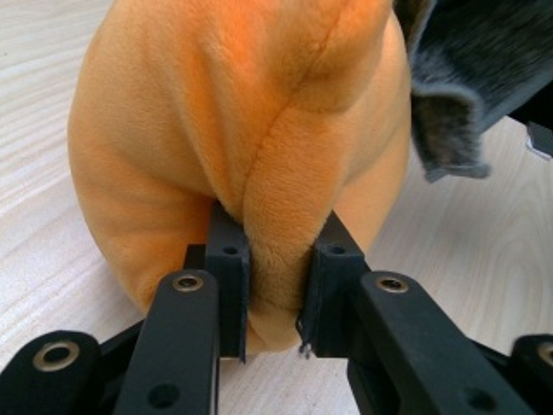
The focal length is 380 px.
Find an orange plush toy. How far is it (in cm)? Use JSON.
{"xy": [241, 130], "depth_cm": 7.1}
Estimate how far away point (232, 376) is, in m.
0.140
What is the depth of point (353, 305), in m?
0.075
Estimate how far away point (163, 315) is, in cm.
6.3
